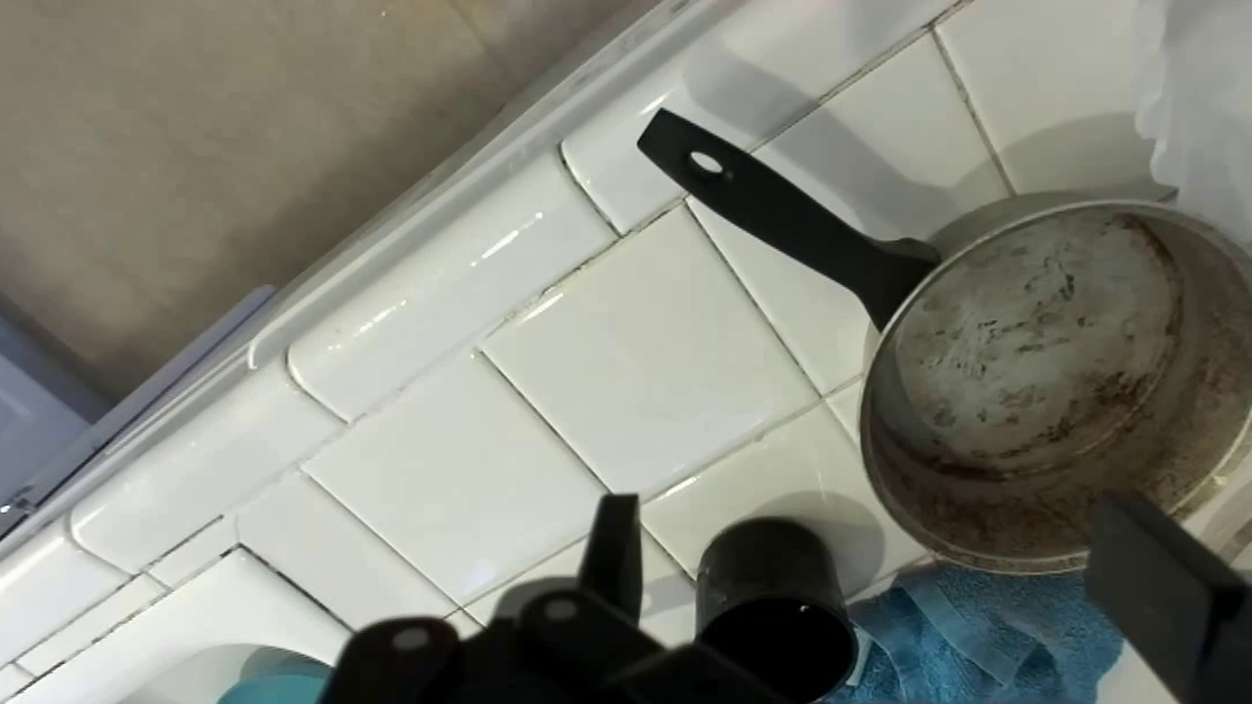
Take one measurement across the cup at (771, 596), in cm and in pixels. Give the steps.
True size ≈ 8.4 cm
Edge pixels: (705, 551), (856, 653)
Size in pixels = √((856 − 705)² + (653 − 551)²) = 182 px
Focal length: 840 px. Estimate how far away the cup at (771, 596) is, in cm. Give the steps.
Distance from the camera = focal length × true size ÷ size in pixels = 840 × 8.4 ÷ 182 = 38.8 cm
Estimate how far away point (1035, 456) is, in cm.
39.7
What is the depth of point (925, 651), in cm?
43.9
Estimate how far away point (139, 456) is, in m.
0.396
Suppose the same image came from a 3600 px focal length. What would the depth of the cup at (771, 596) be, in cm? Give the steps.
Distance from the camera = focal length × true size ÷ size in pixels = 3600 × 8.4 ÷ 182 = 166.2 cm
